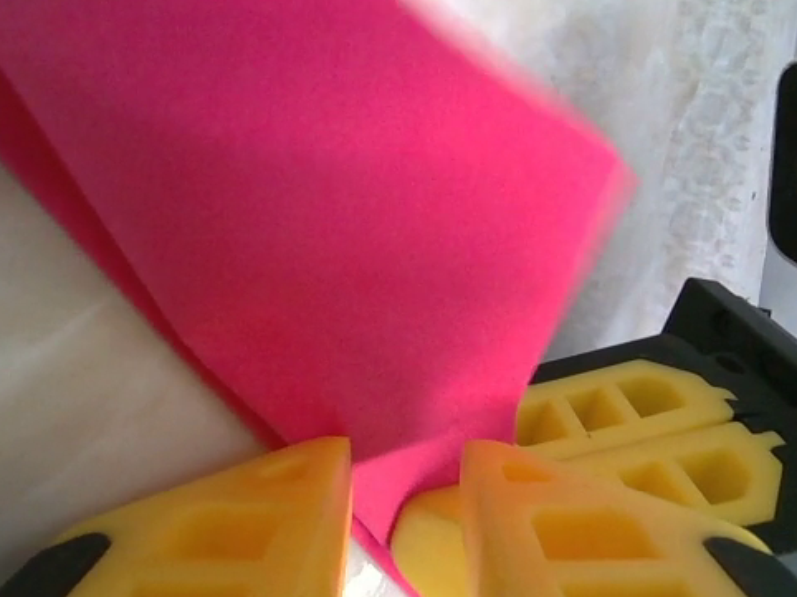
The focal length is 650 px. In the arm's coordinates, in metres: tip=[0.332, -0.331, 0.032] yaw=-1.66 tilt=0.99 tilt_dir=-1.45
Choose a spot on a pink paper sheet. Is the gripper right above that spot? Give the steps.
Pink paper sheet: pixel (357, 225)
Spot straight below the gripper: (327, 436)
Offset right in the image ≈ -0.006 m, ignoring height (the point only appears right of the landing spot because of the viewpoint)
Offset up in the image ≈ 0.038 m
Image right, in the arm's axes = (cos(yaw), sin(yaw)) = (cos(-1.66), sin(-1.66)) = (-0.089, -0.996)
Image up, in the arm's axes = (-sin(yaw), cos(yaw)) = (0.996, -0.089)
Move = offset right × image right + offset up × image up = -0.006 × (-0.089, -0.996) + 0.038 × (0.996, -0.089) = (0.038, 0.003) m
Goal = tip + move = (0.332, -0.331) + (0.038, 0.003) = (0.370, -0.328) m
Distance to move = √(0.038² + 0.003²) = 0.038 m
Lined up (within 0.02 m)? 0.038 ≥ 0.02, so no
